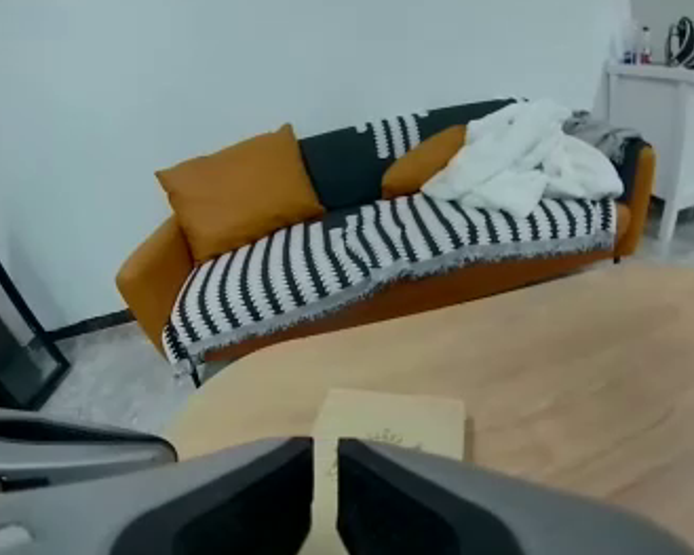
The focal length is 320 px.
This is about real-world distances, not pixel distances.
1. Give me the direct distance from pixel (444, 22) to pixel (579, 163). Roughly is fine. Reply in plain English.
Pixel (444, 22) and pixel (579, 163) are 30 in apart.
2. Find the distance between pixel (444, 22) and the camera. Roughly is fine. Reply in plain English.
The distance from the camera to pixel (444, 22) is 41 in.
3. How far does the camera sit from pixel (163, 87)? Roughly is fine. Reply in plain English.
From where the picture was taken, pixel (163, 87) is about 41 in away.
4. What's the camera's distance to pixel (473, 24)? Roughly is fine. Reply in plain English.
From the lens, pixel (473, 24) is about 42 in away.
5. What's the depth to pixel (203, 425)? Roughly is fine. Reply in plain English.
The depth at pixel (203, 425) is 15 in.
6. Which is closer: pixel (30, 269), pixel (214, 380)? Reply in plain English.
In the comparison between pixel (30, 269) and pixel (214, 380), the closer to the camera is pixel (214, 380).
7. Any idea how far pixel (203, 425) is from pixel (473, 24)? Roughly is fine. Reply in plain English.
The distance of pixel (203, 425) from pixel (473, 24) is about 62 in.
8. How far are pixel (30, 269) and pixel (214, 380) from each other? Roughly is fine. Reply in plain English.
The straight-line distance between pixel (30, 269) and pixel (214, 380) is 70 in.
